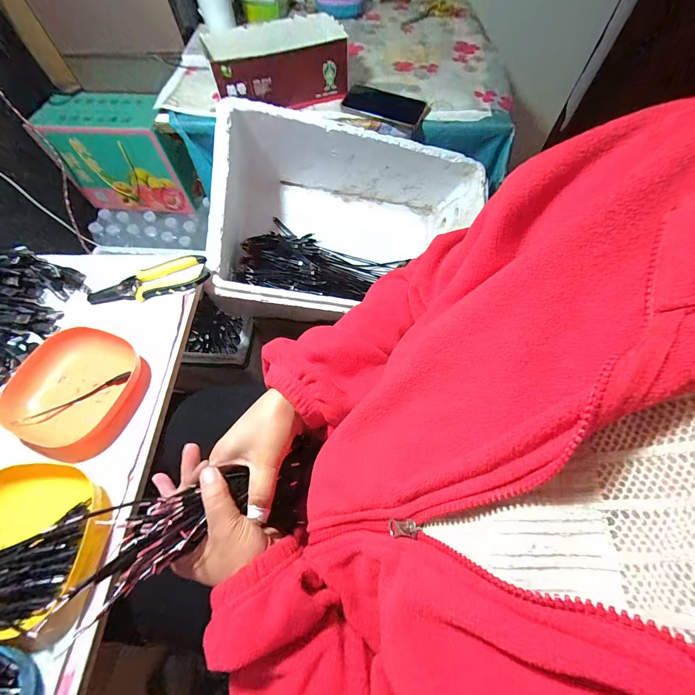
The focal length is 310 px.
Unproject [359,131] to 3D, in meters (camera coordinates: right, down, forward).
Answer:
(0.022, -0.400, 0.576)

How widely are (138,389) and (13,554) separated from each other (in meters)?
0.181

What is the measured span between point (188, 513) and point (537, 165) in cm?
37.5

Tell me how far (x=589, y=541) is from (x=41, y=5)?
123.1 centimetres

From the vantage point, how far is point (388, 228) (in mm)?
795

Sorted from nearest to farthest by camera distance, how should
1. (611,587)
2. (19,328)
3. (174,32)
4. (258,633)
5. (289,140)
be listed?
(611,587) → (258,633) → (19,328) → (289,140) → (174,32)

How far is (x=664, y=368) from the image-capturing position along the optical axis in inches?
5.06

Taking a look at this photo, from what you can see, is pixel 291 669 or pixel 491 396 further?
pixel 291 669

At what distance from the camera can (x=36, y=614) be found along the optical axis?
10.77 inches

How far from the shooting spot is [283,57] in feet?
1.723

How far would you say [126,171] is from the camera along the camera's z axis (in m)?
0.821

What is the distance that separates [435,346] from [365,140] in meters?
0.525

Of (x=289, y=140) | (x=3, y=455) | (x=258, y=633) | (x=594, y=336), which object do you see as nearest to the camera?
(x=594, y=336)

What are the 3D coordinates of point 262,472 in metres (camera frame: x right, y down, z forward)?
(-0.074, 0.109, 0.272)

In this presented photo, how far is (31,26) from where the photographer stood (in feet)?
2.302

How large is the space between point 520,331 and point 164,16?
3.204 ft

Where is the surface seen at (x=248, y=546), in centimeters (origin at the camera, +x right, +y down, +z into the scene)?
(-8.3, 16.6, 26.0)

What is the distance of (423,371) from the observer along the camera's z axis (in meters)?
0.222

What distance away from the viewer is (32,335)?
0.425m

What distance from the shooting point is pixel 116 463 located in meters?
0.352

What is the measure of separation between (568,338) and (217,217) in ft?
1.722

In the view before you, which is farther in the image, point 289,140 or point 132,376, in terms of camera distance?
point 289,140

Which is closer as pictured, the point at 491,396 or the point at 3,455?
the point at 491,396
